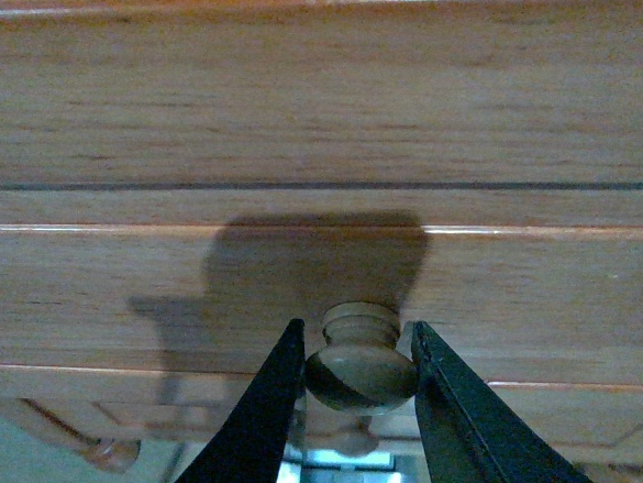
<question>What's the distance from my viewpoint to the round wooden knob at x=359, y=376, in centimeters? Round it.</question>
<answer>Roughly 9 centimeters</answer>
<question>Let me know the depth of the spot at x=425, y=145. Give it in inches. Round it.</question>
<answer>Roughly 3 inches</answer>
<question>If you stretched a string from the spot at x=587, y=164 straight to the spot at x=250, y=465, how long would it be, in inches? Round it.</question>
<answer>Roughly 3 inches</answer>
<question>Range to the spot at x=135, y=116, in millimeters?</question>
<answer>Roughly 65 millimeters</answer>
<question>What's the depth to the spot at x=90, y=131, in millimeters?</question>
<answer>Roughly 67 millimeters</answer>
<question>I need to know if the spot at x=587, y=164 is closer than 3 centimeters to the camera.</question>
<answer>No</answer>
